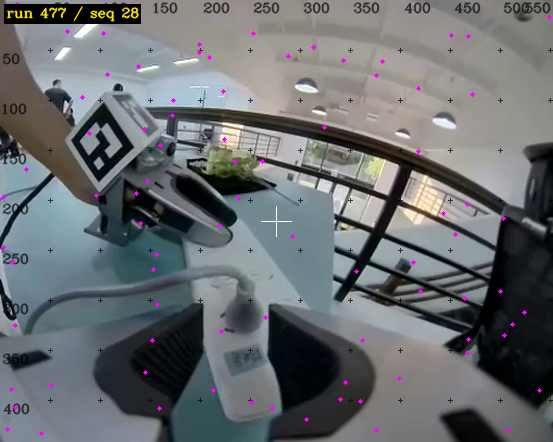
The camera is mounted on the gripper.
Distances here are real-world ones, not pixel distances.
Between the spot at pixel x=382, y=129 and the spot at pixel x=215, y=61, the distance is 213.0 in.
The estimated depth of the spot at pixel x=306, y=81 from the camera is 130.2 in.
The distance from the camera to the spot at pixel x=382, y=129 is 216.8 in.
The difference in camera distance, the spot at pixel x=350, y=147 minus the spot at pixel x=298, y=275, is 22.9 in.
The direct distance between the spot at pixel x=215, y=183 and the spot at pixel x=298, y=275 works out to 12.6 in.
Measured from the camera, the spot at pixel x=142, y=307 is 5.0 in away.
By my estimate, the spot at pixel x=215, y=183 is 17.5 in from the camera.
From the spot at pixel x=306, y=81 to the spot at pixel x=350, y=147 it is 140.3 in.
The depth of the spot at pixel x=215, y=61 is 122.6 in.
